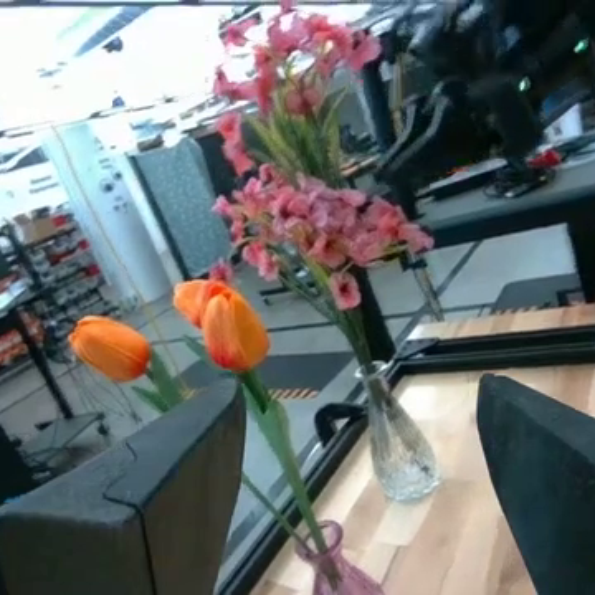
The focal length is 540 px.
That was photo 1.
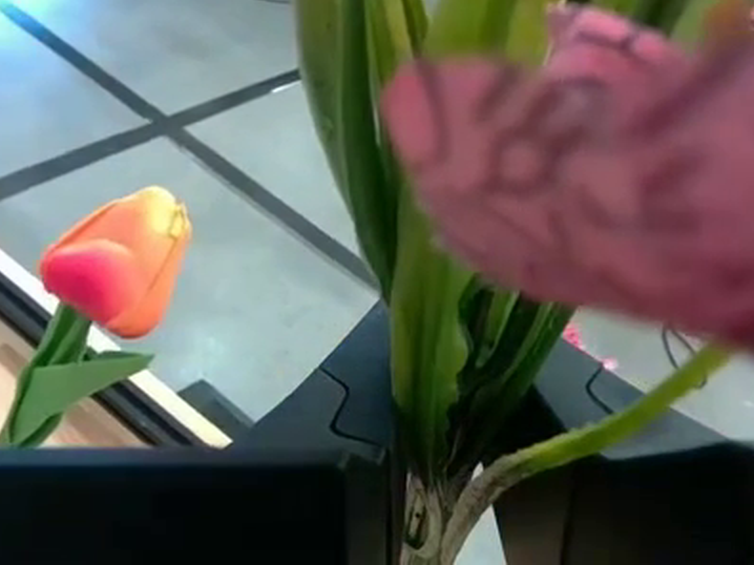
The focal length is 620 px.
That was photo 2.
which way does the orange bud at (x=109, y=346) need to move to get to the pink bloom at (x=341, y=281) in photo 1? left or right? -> right
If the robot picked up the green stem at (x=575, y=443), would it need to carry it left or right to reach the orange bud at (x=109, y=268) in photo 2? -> left
